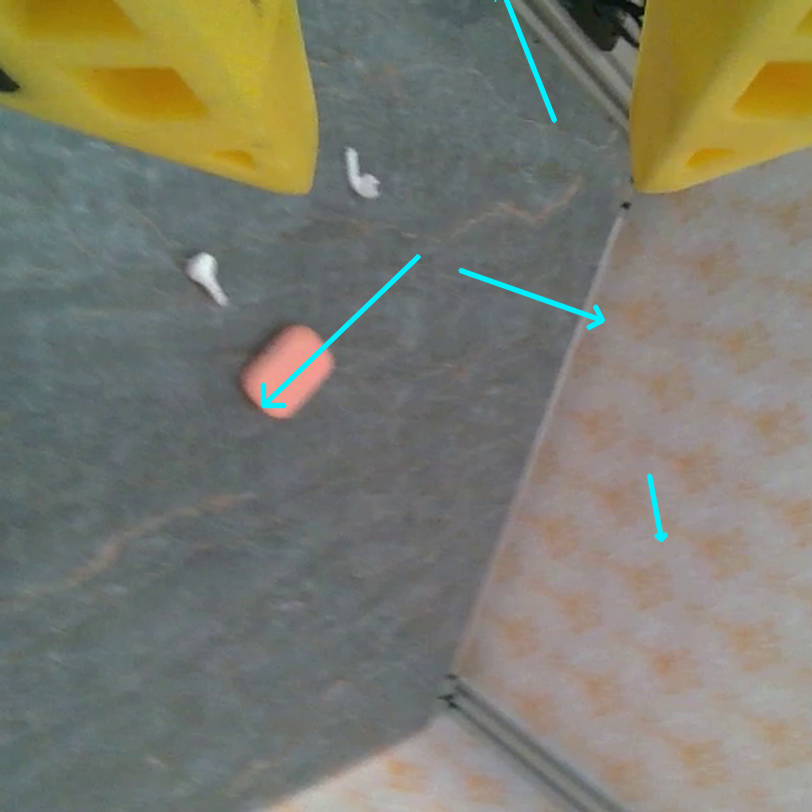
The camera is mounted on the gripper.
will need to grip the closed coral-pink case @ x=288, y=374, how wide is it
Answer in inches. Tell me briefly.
Just about 2.4 inches.
